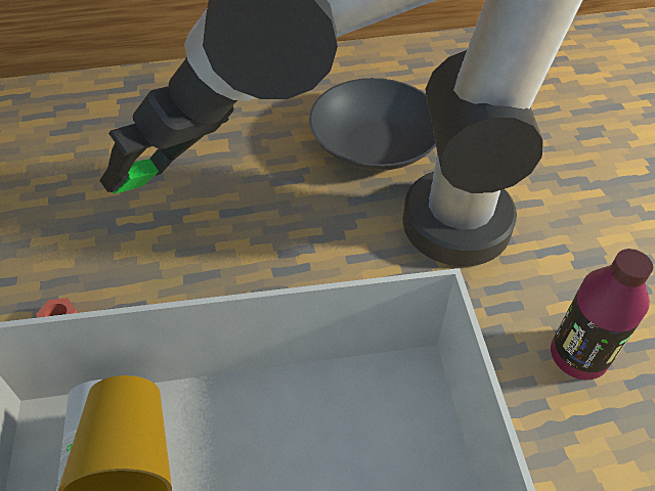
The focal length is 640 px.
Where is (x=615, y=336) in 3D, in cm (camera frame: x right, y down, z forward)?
(25.0, 7.9, 54.6)

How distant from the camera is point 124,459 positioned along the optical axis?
0.43m

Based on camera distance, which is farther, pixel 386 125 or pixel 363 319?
pixel 386 125

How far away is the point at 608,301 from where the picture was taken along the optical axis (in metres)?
0.53

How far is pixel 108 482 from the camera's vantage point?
0.49 metres

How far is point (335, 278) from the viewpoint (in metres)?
0.69

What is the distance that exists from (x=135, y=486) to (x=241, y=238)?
0.994 ft

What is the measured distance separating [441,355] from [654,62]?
0.63 meters

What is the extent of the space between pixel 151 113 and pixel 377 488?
0.37 m

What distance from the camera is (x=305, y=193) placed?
0.77 metres

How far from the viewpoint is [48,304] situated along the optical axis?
0.65 metres

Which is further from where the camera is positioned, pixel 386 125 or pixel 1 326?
pixel 386 125

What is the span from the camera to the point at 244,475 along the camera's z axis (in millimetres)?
551

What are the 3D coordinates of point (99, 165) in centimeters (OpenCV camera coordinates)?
(-27.6, -9.8, 79.6)

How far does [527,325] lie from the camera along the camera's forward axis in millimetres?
648

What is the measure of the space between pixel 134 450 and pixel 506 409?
0.26m

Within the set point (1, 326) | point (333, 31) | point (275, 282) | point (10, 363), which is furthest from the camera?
point (275, 282)
